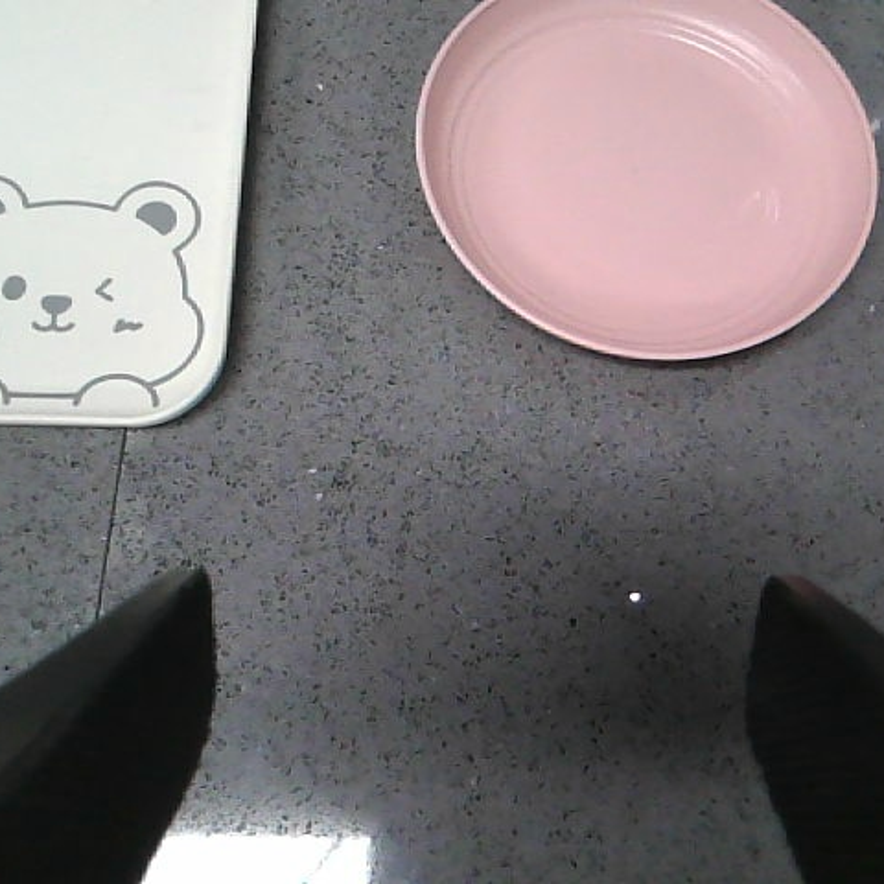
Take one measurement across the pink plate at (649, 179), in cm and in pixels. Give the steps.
Real size ~ 19.4 cm
Edge pixels: (422, 179), (875, 179)
Size in pixels = 875 - 422 = 453 px
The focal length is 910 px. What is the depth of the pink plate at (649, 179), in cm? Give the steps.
Distance from the camera = focal length * real size / size in pixels = 910 * 19.4 / 453 = 39.0 cm
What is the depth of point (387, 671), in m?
0.342
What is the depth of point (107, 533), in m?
0.350
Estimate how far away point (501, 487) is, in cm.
36.8
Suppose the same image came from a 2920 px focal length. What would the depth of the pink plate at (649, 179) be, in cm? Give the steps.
Distance from the camera = focal length * real size / size in pixels = 2920 * 19.4 / 453 = 125.1 cm
